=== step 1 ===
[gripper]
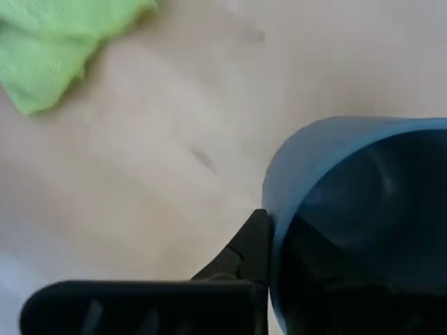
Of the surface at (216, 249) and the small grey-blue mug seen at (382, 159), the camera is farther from the surface at (216, 249).
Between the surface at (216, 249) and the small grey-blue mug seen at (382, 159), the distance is 5.5 inches.
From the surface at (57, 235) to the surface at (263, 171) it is 8.0 inches.
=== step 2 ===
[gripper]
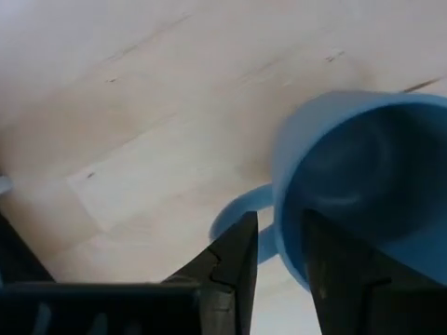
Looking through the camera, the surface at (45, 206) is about 8.9 inches away.
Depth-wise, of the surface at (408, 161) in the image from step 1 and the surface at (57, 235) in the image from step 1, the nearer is the surface at (408, 161) in the image from step 1.
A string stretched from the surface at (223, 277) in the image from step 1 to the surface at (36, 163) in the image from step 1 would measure 10.9 inches.
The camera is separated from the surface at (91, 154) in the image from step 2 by 8.2 inches.
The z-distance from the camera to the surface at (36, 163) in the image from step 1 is 10.9 inches.
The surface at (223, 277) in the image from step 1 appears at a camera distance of 2.3 inches.
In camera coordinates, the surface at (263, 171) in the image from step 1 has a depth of 8.3 inches.
